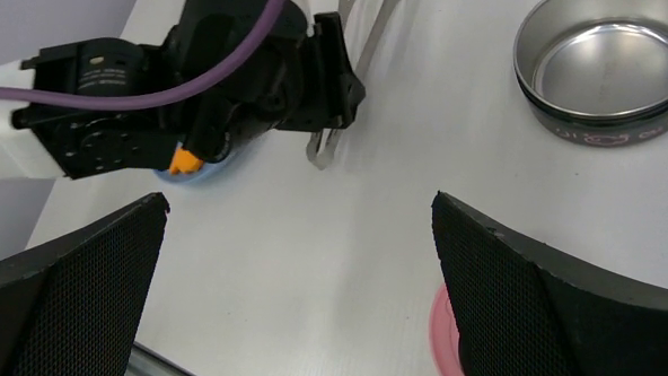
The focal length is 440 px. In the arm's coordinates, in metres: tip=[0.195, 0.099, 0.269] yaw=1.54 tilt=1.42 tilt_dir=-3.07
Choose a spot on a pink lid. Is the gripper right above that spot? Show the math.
Pink lid: at (444, 330)
Where the gripper would land: (479, 303)
Offset right in the image ≈ -0.027 m
Offset up in the image ≈ -0.018 m
Image right, in the arm's axes = (cos(yaw), sin(yaw)) = (cos(1.54), sin(1.54)) = (0.031, 1.000)
Image up, in the arm's axes = (-sin(yaw), cos(yaw)) = (-1.000, 0.031)
Move = offset right × image right + offset up × image up = -0.027 × (0.031, 1.000) + (-0.018) × (-1.000, 0.031) = (0.017, -0.028) m
New position = tip + move = (0.195, 0.099) + (0.017, -0.028) = (0.212, 0.071) m
Distance to move = √(0.017² + (-0.028)²) = 0.033 m
Lined up (within 0.02 m)? 0.033 ≥ 0.02, so no
